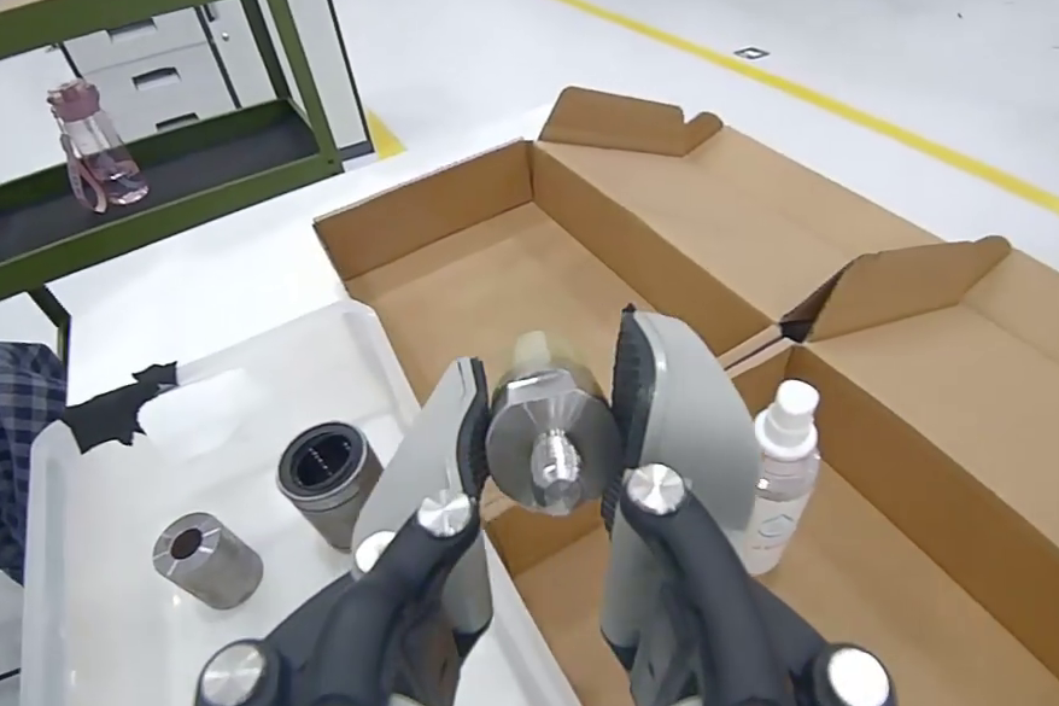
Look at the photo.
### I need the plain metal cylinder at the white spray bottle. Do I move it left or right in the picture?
right

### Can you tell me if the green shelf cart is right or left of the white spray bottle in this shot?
left

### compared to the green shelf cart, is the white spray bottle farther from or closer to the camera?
closer

